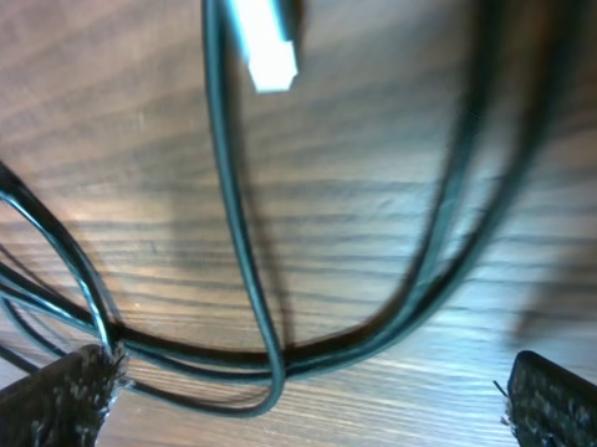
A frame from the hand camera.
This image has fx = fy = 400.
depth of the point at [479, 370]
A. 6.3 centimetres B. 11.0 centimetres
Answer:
B.
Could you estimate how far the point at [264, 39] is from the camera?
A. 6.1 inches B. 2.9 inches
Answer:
B.
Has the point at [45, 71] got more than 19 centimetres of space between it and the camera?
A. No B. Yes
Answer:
A.
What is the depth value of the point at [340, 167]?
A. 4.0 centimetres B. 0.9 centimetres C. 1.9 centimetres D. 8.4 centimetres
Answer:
D.
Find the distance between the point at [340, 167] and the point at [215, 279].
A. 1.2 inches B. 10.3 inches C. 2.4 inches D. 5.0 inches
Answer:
C.
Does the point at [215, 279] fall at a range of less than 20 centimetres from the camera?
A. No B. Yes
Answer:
B.
